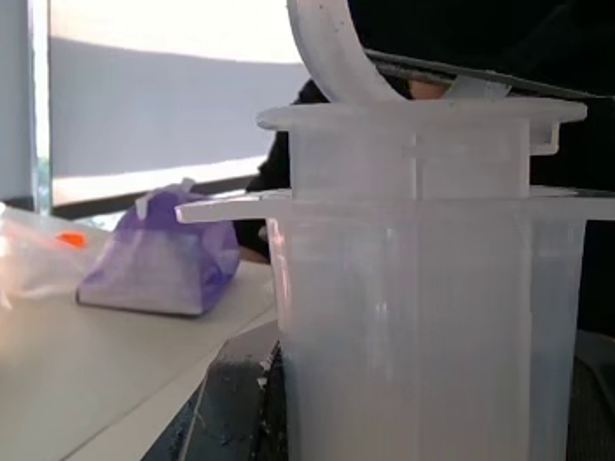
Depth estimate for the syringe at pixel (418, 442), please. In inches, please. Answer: about 3.0 in
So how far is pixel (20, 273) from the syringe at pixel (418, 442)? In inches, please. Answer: about 20.0 in
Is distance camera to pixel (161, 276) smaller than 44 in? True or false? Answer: true
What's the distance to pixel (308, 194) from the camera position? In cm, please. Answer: about 7.9 cm
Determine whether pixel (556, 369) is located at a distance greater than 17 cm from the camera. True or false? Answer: false
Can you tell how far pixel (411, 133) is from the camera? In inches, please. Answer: about 2.9 in
